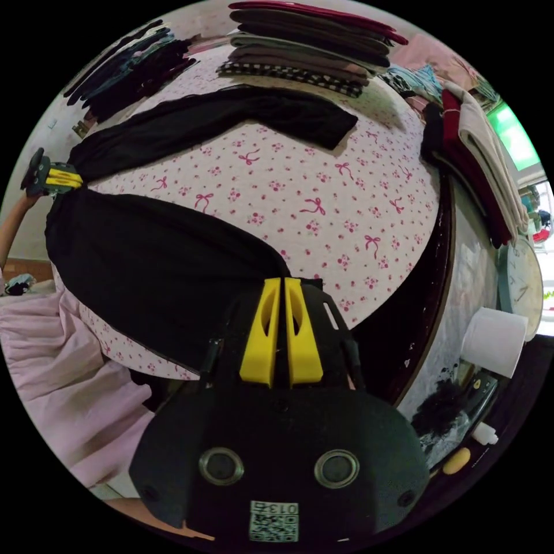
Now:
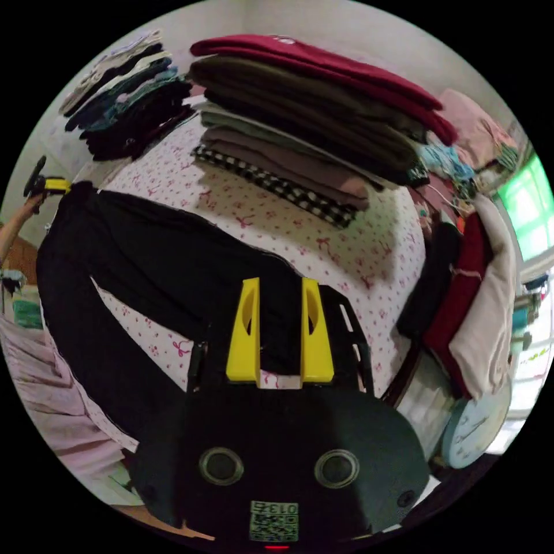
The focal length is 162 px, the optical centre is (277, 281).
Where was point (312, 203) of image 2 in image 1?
[328, 82]
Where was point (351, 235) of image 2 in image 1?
[362, 102]
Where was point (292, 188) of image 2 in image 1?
[311, 75]
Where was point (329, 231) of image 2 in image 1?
[346, 98]
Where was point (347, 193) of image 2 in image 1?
[351, 71]
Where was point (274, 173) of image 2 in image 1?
[296, 67]
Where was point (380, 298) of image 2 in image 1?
[400, 136]
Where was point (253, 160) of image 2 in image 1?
[276, 62]
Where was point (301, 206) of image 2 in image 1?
[320, 85]
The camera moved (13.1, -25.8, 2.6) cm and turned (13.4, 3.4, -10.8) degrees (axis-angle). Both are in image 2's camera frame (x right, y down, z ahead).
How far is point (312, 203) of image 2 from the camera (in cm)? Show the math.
In image 1: (328, 82)
Lens distortion: too large to triangulate
Depth ≈ 29.0 cm
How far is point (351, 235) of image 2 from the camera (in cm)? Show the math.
In image 1: (362, 102)
Lens distortion: too large to triangulate
Depth ≈ 30.4 cm
